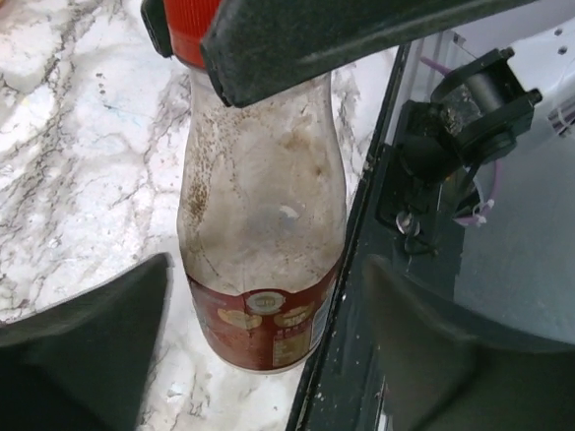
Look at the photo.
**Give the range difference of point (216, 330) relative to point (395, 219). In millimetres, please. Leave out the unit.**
-268

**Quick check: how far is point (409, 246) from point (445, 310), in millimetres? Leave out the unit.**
331

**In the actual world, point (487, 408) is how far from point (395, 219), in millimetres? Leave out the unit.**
364

